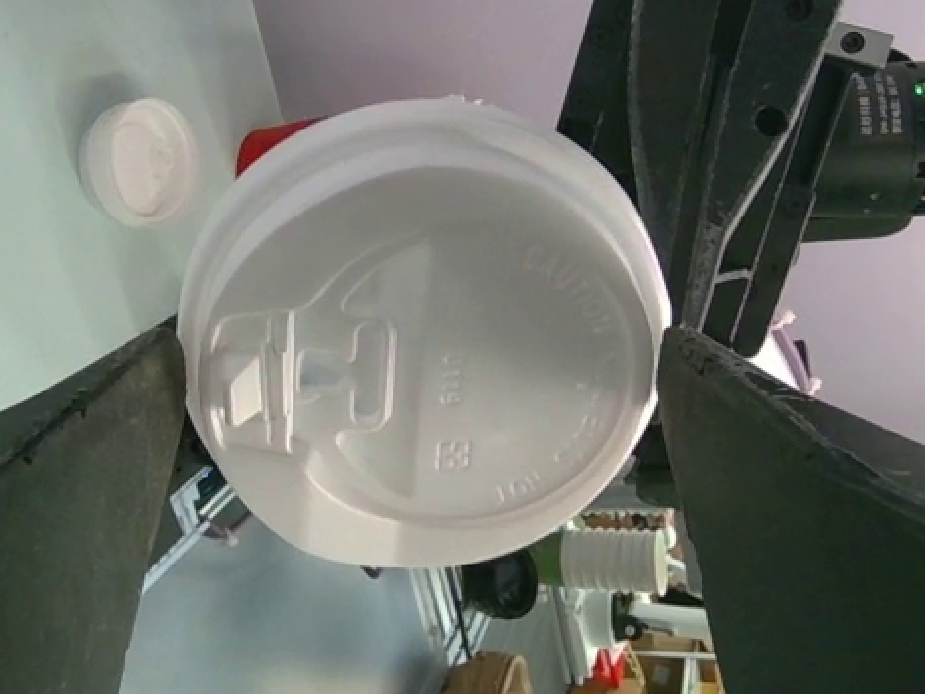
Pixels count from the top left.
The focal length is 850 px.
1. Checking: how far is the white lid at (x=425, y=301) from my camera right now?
Around 14.0 cm
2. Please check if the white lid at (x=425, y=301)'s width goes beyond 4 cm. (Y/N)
Y
